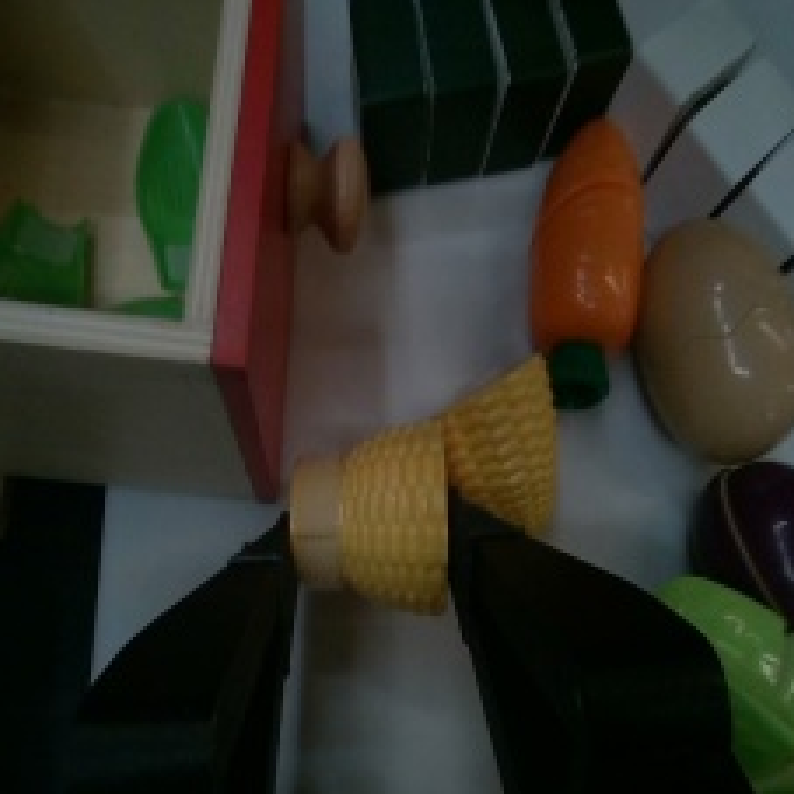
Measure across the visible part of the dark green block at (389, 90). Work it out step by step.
True size ≈ 2.0 cm
Endpoints: (361, 93), (427, 87)
Size in the image = sqrt((427 - 361)^2 + (93 - 87)^2) = 66 px
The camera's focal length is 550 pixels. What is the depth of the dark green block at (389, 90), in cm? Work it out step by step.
Depth = focal length * true size / size in the image = 550 * 2.0 / 66 = 16.7 cm
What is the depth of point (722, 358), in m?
0.15
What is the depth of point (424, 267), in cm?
18.9
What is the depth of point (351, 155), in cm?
13.6
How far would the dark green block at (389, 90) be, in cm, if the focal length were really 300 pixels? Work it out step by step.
Depth = focal length * true size / size in the image = 300 * 2.0 / 66 = 9.1 cm
